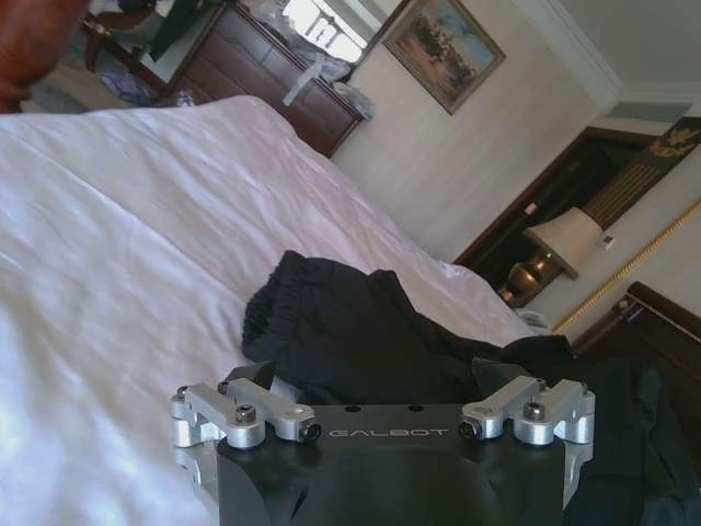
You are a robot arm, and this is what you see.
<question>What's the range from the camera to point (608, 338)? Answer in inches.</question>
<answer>88.5</answer>
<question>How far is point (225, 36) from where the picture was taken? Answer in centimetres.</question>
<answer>284.0</answer>
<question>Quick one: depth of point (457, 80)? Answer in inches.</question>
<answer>138.2</answer>
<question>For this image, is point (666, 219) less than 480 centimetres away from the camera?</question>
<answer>yes</answer>
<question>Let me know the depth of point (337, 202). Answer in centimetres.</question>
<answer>119.0</answer>
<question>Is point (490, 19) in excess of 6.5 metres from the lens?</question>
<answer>no</answer>
